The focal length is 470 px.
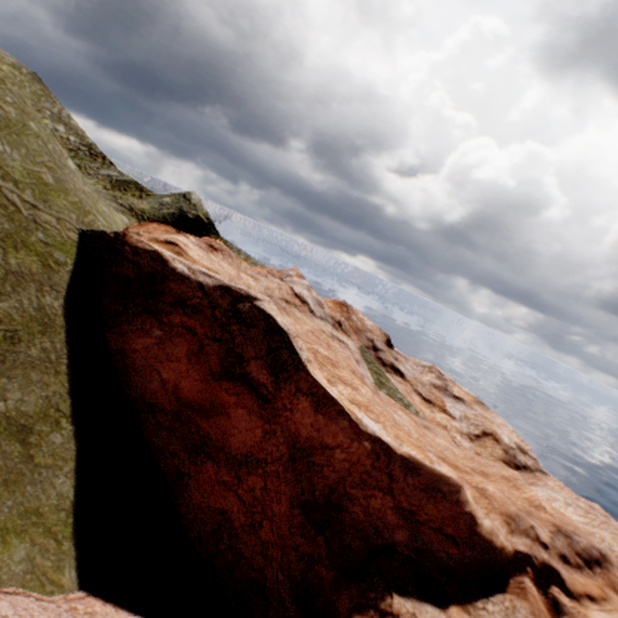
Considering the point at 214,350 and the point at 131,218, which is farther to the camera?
the point at 131,218

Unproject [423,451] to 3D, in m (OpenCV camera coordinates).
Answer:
(5.09, 6.52, 21.33)

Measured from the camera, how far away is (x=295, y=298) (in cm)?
3081

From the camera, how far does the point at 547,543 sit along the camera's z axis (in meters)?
24.4

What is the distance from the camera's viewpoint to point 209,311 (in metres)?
20.7

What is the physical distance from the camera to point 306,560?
17339 millimetres

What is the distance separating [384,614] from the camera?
56.6 feet

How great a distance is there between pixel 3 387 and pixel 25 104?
16.3 meters

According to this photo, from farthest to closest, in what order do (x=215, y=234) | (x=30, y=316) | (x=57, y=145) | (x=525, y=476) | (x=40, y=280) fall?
(x=215, y=234) > (x=525, y=476) > (x=57, y=145) > (x=40, y=280) > (x=30, y=316)

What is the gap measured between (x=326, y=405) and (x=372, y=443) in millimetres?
2488

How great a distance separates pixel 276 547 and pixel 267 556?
1.51 feet

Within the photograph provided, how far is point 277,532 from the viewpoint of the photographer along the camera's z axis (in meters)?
17.2

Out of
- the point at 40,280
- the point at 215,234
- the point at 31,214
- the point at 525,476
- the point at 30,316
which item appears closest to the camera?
the point at 30,316

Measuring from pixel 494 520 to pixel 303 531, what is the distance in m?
10.9

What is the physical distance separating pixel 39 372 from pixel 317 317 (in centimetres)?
1898

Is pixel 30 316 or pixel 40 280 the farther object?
pixel 40 280

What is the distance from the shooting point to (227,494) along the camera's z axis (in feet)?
59.7

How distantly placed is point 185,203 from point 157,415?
92.3 ft

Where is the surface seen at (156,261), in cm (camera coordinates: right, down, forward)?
(-702, -207, 2146)

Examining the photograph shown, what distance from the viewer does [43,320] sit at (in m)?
18.1

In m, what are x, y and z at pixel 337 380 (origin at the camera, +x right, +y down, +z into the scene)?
(1.29, 3.52, 22.68)

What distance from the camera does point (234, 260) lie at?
3023cm

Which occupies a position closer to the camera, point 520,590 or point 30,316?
point 30,316
